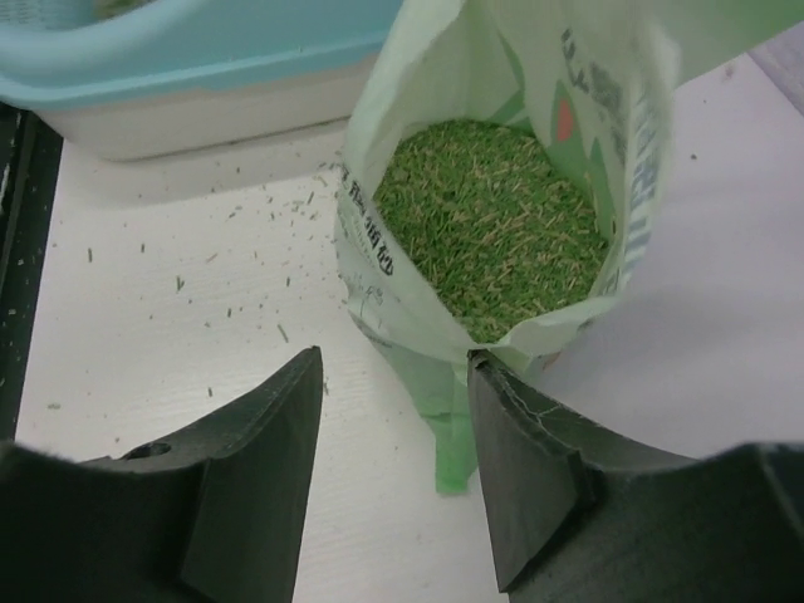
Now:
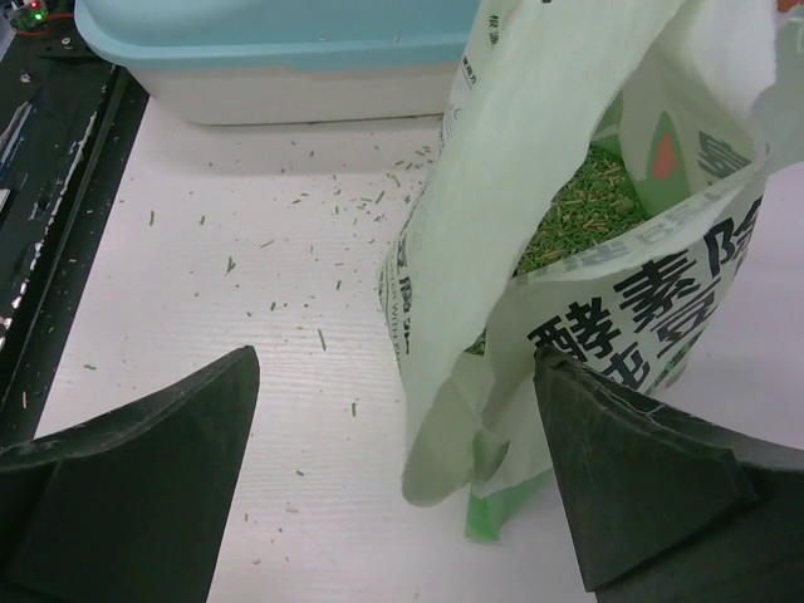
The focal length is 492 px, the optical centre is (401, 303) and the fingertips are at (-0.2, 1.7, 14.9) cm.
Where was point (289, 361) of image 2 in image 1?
[256, 358]
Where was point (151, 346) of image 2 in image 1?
[114, 374]
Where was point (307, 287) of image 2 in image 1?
[258, 289]
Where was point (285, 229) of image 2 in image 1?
[226, 241]
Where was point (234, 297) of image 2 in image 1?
[189, 312]
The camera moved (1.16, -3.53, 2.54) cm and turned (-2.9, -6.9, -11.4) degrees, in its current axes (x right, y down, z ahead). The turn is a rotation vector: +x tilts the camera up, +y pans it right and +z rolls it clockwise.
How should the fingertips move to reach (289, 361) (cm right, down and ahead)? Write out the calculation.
Match in image 1: (256, 358)
Lens distortion: small
With the camera's turn undone = (256, 358) rotated by (2.9, 6.9, 11.4) degrees = (313, 309)
Shift in y = 309 - 361 = -52 px
Pixels from centre = 309 - 303 = 6 px
Depth = (focal length × move down - pixels from centre × move ahead) / shift = (492 × (-3.53) - 6 × 2.54) / (-52) = (-1736.76 - 15.24) / (-52) = -1752 / (-52) = 33.7 cm
Right of the camera = (x - centre x) × depth / focal length = (289 - 401) × 33.7 / 492 = -7.7 cm
Down from the camera = (y - centre y) × depth / focal length = (361 - 303) × 33.7 / 492 = 4.0 cm
Offset = (right, down, depth) - fingertips = (-7.7, 4.0, 33.7) - (-0.2, 1.7, 14.9) = (-7.5, 2.3, 18.8) cm
Between the fingers? no
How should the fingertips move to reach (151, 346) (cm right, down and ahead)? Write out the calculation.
Match in image 1: (114, 374)
Lens distortion: small
With the camera's turn undone = (114, 374) rotated by (2.9, 6.9, 11.4) degrees = (184, 297)
Shift in y = 297 - 346 = -49 px
Pixels from centre = 297 - 303 = -6 px
Depth = (focal length × move down - pixels from centre × move ahead) / shift = (492 × (-3.53) - (-6) × 2.54) / (-49) = (-1736.76 - (-15.24)) / (-49) = -1721.52 / (-49) = 35.1 cm
Right of the camera ≈ -18.0 cm
Down from the camera ≈ 3.1 cm
Offset = (right, down, depth) - fingertips = (-18.0, 3.1, 35.1) - (-0.2, 1.7, 14.9) = (-17.8, 1.4, 20.2) cm
Between the fingers? no
